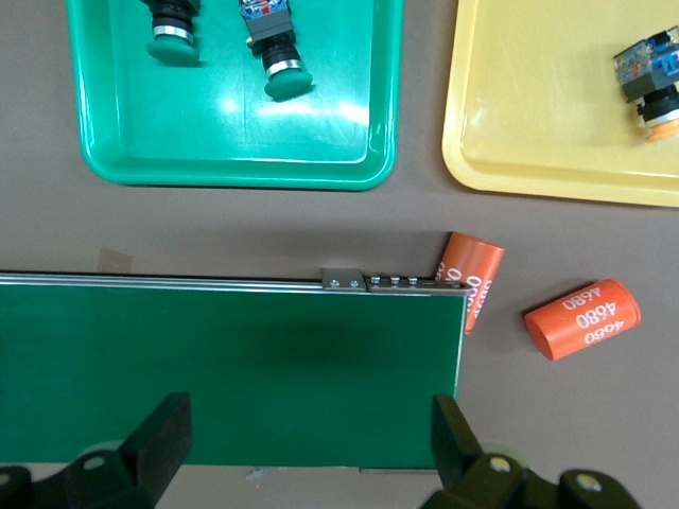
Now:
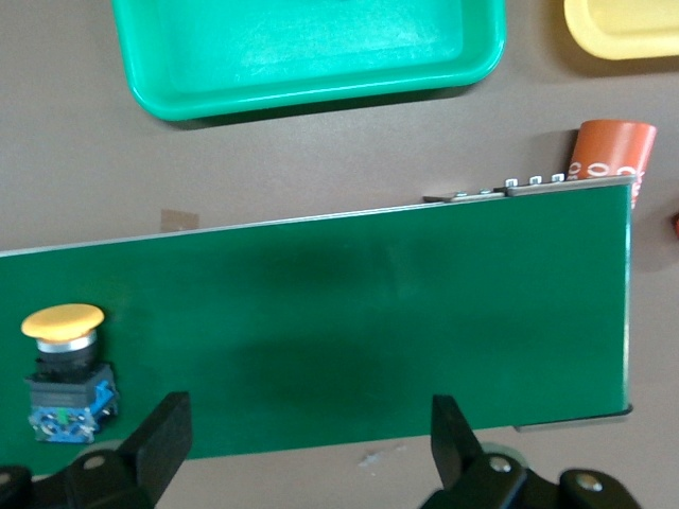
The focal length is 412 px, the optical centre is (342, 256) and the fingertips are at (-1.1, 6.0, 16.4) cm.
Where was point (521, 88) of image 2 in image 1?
[412, 193]
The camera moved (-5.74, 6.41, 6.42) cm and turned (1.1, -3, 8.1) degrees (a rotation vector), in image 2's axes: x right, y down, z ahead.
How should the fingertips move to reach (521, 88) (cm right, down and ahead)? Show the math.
Match in image 1: (412, 193)
Lens distortion: small
Corrected for the turn = (412, 193) rotated by (-1.1, 3, -8.1) degrees = (425, 190)
Parallax in y = 190 − 88 = 102 px
Pixels from centre = 190 − 256 = -66 px
Depth = (focal length × move down − pixels from centre × move ahead) / parallax = (412 × 6.41 − (-66) × 6.42) / 102 = (2640.92 − (-423.72)) / 102 = 3064.64 / 102 = 30.0 cm
Right of the camera ≈ 13.2 cm
Down from the camera ≈ -12.4 cm
From the fingertips = (right, down, depth) − fingertips = (13.2, -12.4, 30.0) − (-1.1, 6.0, 16.4) = (14.3, -18.4, 13.6) cm
Between the fingers? no
